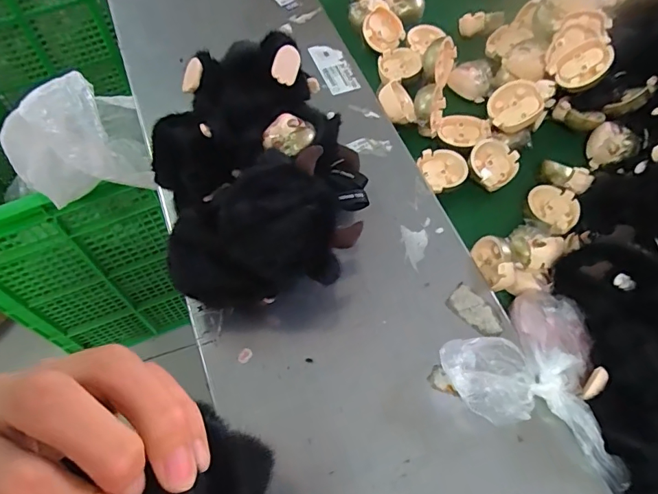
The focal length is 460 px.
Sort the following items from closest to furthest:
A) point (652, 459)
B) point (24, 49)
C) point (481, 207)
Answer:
point (652, 459), point (481, 207), point (24, 49)

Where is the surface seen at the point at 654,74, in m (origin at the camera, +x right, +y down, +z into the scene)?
(0.303, -0.157, 0.474)

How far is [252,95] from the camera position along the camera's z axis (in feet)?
1.239

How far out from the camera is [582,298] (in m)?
0.356

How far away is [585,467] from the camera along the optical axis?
306 millimetres

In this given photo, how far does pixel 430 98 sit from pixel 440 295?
0.217 metres

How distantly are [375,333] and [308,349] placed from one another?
54 mm

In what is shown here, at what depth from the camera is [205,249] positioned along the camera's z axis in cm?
33.5

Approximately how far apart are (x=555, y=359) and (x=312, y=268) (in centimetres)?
18.3

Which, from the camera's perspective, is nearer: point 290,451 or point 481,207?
point 290,451

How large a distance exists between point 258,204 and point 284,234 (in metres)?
0.030

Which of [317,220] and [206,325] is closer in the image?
[317,220]

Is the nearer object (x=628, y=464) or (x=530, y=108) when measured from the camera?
(x=628, y=464)

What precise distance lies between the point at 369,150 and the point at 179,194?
0.613 ft

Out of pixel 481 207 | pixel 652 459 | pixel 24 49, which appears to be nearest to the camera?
pixel 652 459

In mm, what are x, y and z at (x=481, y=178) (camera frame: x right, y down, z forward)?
(144, -62, 460)

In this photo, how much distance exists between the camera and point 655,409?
0.309 meters

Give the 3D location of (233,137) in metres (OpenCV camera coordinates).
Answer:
(-0.076, -0.082, 0.364)

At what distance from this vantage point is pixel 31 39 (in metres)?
1.032

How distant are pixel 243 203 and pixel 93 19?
974 millimetres

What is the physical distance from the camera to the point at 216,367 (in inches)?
13.43

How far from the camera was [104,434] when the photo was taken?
129mm

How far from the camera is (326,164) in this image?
36.8 centimetres
